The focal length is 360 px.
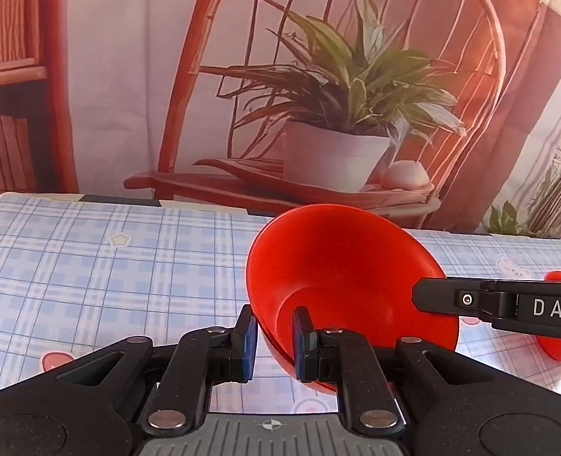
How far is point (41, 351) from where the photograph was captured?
20.2cm

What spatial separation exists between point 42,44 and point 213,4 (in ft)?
0.619

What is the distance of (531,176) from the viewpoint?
531mm

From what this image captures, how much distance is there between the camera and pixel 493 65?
1.241 ft

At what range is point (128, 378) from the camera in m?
0.072

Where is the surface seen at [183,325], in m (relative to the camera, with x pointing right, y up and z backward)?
(-0.071, -0.072, -0.253)

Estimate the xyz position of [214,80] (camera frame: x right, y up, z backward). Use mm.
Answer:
(-70, 158, -357)

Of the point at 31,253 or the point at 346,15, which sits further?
the point at 346,15

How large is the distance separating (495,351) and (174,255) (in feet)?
1.042

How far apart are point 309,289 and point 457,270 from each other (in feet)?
0.809

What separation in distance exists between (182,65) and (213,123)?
7.9 cm

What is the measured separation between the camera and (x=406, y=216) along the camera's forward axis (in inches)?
21.47

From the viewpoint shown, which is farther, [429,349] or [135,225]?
[135,225]

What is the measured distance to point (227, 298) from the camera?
0.283 meters

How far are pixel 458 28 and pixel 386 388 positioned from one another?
0.428 metres

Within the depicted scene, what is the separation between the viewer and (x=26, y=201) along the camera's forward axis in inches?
12.34

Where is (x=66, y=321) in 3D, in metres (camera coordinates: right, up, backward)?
(-0.159, -0.070, -0.227)

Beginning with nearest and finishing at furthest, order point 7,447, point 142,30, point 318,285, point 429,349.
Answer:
point 7,447
point 429,349
point 318,285
point 142,30

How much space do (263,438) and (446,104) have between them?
468 millimetres

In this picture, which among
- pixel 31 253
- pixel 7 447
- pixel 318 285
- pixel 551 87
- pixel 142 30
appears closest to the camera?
pixel 7 447

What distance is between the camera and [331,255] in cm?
21.2

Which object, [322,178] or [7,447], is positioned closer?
[7,447]

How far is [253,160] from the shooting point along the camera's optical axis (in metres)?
0.435
